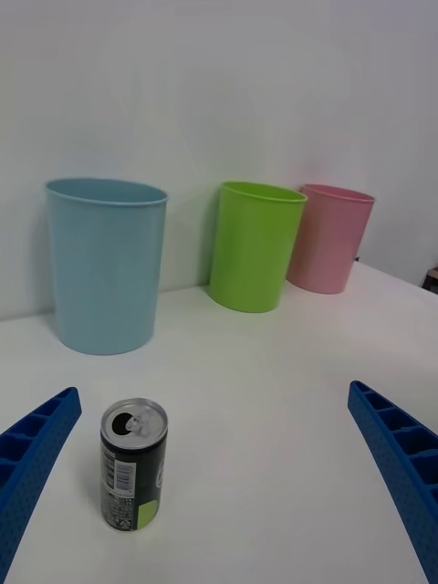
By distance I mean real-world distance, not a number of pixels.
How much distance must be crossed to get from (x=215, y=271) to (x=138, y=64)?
366 millimetres

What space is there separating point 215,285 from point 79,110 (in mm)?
373

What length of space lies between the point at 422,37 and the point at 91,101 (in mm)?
831

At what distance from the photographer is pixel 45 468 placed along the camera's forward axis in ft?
0.38

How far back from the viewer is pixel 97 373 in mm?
480

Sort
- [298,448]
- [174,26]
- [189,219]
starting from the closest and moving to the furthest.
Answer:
[298,448] → [174,26] → [189,219]

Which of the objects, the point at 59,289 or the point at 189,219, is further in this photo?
the point at 189,219

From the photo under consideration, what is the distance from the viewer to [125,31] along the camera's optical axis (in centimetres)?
50.1

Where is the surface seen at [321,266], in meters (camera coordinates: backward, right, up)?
(-0.799, 0.232, 0.060)

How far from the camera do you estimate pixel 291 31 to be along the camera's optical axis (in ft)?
2.13

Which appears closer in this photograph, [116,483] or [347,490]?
[116,483]

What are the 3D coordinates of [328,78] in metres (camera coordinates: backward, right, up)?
(-0.743, 0.231, 0.450)

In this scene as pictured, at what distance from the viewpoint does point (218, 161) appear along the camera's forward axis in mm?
674

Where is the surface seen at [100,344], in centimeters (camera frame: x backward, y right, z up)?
(-50.7, -16.5, -7.2)

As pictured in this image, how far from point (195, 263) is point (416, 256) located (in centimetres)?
95.0

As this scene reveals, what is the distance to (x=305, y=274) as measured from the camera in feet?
2.69

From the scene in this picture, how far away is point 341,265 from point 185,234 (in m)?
0.36

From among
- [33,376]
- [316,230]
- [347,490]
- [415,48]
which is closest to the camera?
[347,490]

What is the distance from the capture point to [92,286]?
1.529 feet

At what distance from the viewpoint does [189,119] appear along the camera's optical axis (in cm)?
60.8

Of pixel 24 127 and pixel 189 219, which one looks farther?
pixel 189 219

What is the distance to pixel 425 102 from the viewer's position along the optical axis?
973 millimetres

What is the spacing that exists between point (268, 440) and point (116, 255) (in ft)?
0.95
